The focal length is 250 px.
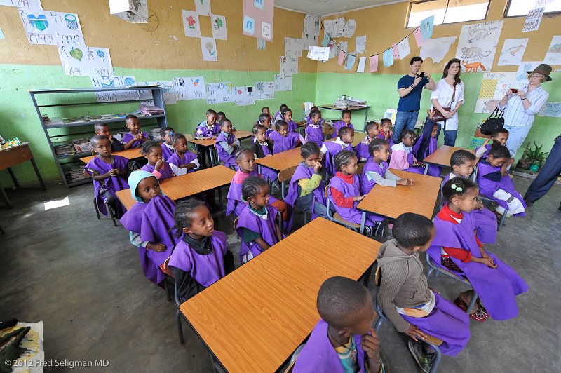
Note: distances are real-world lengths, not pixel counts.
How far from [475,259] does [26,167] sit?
19.2ft

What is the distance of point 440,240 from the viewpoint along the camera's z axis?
1.58 m

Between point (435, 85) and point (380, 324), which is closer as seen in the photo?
point (380, 324)

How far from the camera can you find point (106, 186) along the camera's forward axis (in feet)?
9.78

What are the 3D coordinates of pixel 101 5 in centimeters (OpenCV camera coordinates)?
(-279, -281, 394)

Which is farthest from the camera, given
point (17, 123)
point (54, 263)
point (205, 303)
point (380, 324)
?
point (17, 123)

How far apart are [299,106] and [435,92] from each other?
395 centimetres

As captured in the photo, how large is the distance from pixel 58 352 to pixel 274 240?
1574 millimetres

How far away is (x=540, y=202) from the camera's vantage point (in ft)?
11.8

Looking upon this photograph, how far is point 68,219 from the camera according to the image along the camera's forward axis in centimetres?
319

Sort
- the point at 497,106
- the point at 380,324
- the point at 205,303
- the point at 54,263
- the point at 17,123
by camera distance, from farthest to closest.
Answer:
the point at 497,106, the point at 17,123, the point at 54,263, the point at 380,324, the point at 205,303

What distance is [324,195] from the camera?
2.53 m

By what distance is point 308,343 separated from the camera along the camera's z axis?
0.86 m

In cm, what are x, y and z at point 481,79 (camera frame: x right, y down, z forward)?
(391, -208, 493)

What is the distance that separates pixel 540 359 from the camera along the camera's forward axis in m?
1.59

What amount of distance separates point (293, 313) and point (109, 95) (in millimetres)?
4926

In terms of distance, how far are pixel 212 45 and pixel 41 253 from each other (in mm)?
4624

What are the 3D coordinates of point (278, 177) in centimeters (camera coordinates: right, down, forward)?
(-3, -11, 287)

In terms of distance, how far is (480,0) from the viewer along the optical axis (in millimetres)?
4695

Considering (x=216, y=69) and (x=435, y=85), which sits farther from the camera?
(x=216, y=69)

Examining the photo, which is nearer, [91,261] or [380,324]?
[380,324]

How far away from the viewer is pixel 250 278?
1.28 m

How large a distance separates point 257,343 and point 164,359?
1.03 m
